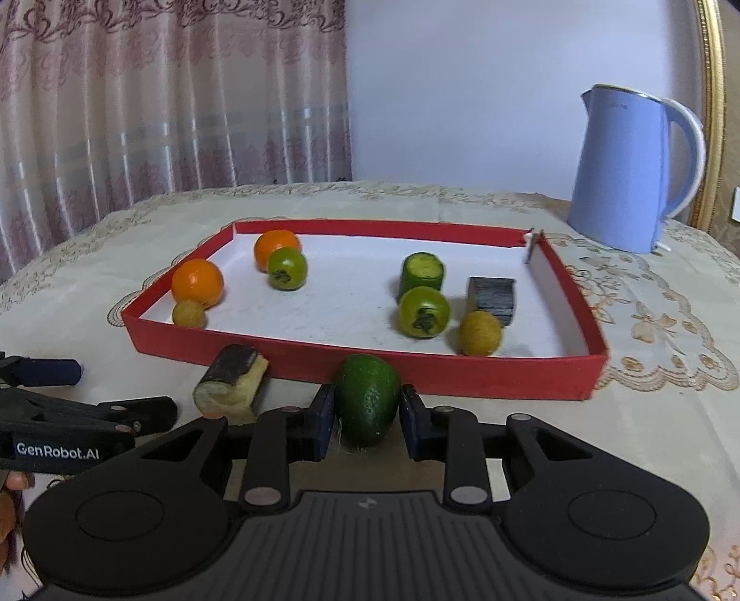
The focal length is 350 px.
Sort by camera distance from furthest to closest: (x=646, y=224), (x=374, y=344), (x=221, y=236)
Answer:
(x=646, y=224), (x=221, y=236), (x=374, y=344)

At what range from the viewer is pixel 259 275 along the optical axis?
31.2cm

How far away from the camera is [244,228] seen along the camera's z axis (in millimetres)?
353

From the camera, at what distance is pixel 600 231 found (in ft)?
1.32

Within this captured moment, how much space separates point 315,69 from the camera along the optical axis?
108.7cm

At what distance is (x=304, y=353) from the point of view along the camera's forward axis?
0.18 meters

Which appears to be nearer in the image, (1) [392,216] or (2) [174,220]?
(1) [392,216]

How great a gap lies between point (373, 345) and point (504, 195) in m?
0.48

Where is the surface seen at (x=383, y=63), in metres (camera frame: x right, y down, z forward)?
(0.051, -0.852, 1.055)

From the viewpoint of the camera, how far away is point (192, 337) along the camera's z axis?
190 mm

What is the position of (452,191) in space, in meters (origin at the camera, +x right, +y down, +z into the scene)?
(0.146, -0.195, 0.594)

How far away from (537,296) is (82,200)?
37.82 inches

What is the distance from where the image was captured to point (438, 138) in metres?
1.09

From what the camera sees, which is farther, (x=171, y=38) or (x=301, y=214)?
(x=171, y=38)

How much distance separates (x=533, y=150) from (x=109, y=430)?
1.15 m

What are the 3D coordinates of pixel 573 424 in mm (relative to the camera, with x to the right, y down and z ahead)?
(113, 68, 163)

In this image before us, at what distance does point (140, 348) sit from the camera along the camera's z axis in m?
0.21

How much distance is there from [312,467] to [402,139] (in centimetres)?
121.9

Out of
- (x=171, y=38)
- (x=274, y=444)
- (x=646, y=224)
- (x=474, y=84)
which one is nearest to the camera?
(x=274, y=444)

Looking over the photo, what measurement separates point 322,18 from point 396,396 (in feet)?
4.67

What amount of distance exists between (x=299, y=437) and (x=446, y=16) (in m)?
1.26

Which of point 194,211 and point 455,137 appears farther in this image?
point 455,137

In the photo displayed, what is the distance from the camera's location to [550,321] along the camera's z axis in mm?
244
